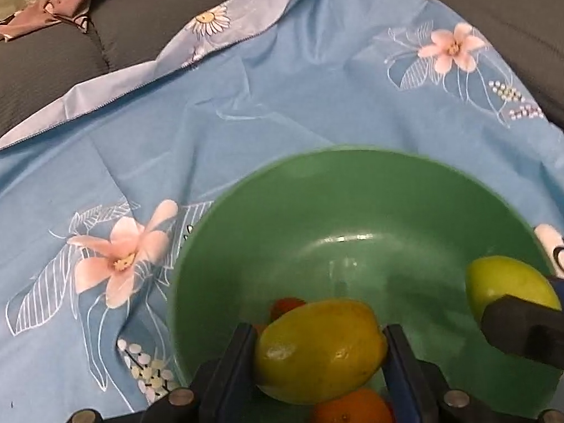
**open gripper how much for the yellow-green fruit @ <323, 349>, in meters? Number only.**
0.043

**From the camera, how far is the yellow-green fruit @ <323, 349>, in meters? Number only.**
0.098

